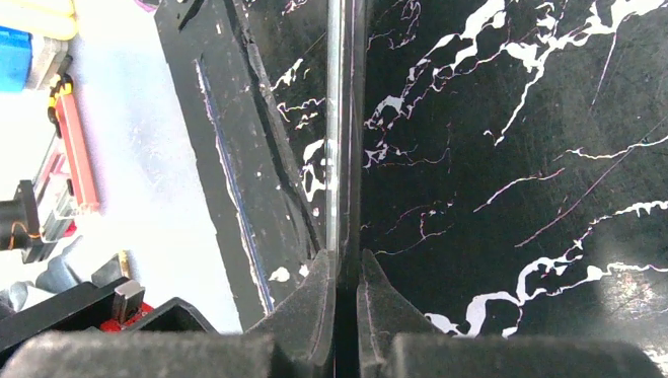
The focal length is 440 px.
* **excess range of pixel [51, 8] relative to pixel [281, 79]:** 36.2 centimetres
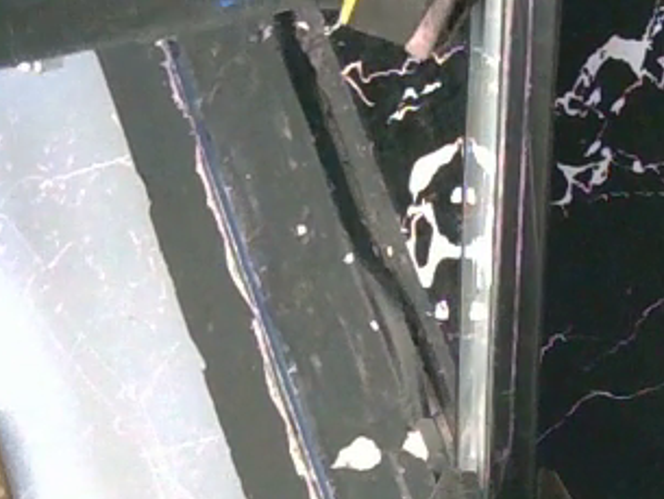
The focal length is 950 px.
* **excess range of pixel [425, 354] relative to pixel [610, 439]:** 6.2 centimetres
